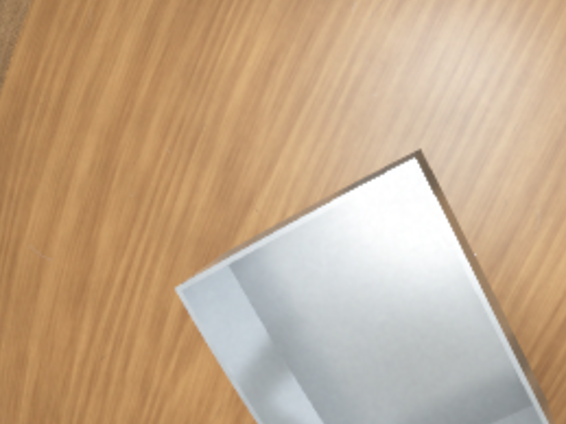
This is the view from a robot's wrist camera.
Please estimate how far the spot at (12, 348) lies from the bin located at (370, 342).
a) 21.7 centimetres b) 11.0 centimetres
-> a
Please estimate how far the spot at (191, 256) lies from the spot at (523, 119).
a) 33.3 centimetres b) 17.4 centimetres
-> b
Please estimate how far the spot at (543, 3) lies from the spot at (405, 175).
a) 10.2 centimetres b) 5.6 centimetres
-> a
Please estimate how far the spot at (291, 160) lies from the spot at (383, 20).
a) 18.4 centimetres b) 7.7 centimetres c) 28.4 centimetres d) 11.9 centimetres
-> b
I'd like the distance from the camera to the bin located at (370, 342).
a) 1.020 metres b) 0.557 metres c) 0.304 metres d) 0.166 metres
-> c
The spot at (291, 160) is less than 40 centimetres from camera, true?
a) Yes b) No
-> a
